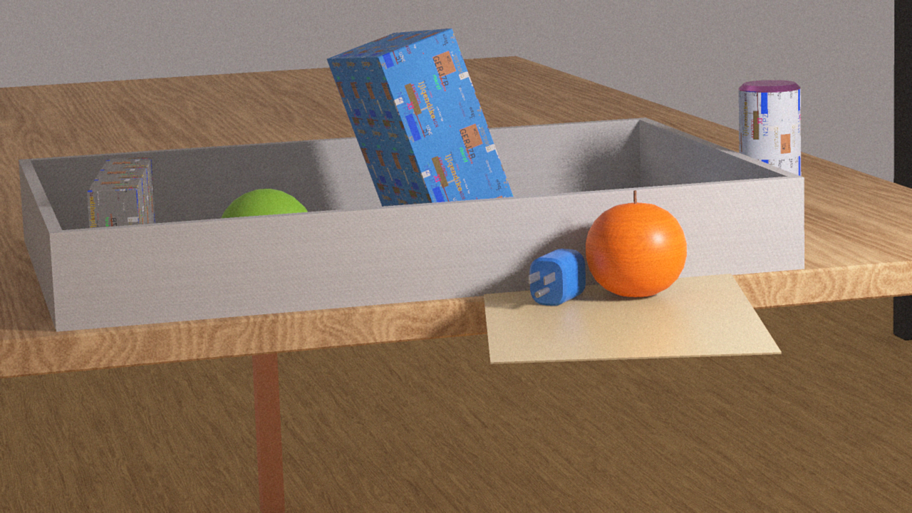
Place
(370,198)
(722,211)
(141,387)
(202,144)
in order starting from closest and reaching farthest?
(722,211) → (370,198) → (202,144) → (141,387)

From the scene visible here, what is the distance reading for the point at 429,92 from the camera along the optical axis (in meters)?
1.83

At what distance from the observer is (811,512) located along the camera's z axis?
150.77 inches

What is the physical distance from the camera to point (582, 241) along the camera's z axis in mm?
1817

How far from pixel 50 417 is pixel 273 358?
3.017ft

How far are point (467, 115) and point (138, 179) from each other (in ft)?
0.89

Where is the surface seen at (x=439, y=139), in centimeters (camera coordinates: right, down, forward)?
(-1.3, -9.3, 183.3)

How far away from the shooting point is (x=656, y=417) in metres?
4.46

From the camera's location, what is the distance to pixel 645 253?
173.6 centimetres

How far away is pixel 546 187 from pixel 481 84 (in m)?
0.98

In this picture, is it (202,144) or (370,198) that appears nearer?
(370,198)

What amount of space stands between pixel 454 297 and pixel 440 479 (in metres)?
2.32

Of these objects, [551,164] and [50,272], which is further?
[551,164]

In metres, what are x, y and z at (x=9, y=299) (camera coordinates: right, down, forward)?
(-0.359, 0.035, 1.852)

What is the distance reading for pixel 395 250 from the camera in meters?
1.78

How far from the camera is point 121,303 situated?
1.74 meters

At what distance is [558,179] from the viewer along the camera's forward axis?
2.21 m
